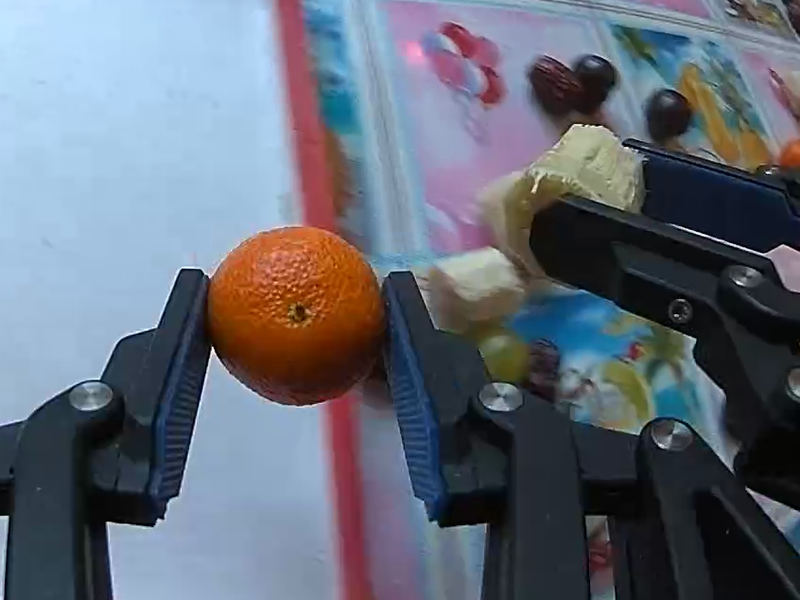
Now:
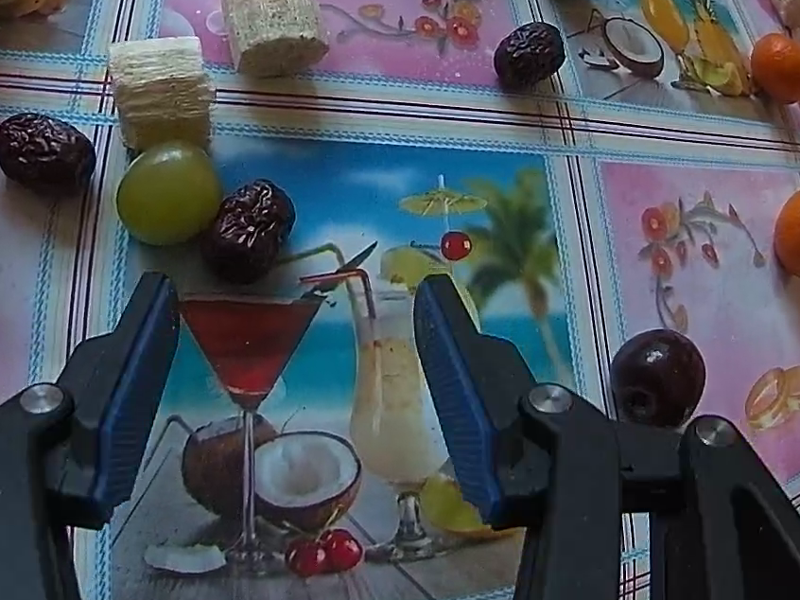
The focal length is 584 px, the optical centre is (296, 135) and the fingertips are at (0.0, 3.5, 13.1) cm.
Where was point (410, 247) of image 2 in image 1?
[613, 358]
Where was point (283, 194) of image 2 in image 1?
[553, 345]
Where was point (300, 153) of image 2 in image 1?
[543, 308]
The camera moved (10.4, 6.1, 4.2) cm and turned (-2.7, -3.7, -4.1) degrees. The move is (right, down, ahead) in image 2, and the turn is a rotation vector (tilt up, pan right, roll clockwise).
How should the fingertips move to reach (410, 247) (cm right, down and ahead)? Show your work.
In image 1: (613, 358)
Lens distortion: too large to triangulate
Depth by eye ~ 15.2 cm
Right of the camera ~ 3.1 cm
Down from the camera ~ 3.0 cm
From the fingertips = (right, down, depth) - fingertips = (3.1, 3.0, 15.2) - (0.0, 3.5, 13.1) = (3.1, -0.5, 2.1) cm
Between the fingers? no
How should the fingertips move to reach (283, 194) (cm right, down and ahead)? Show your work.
In image 1: (553, 345)
Lens distortion: too large to triangulate
Depth by eye ~ 14.0 cm
Right of the camera = (x - centre x) * depth / focal length = (283 - 296) * 14.0 / 584 = -0.3 cm
Down from the camera = (y - centre y) * depth / focal length = (194 - 135) * 14.0 / 584 = 1.4 cm
From the fingertips = (right, down, depth) - fingertips = (-0.3, 1.4, 14.0) - (0.0, 3.5, 13.1) = (-0.3, -2.1, 0.9) cm
Between the fingers? maybe
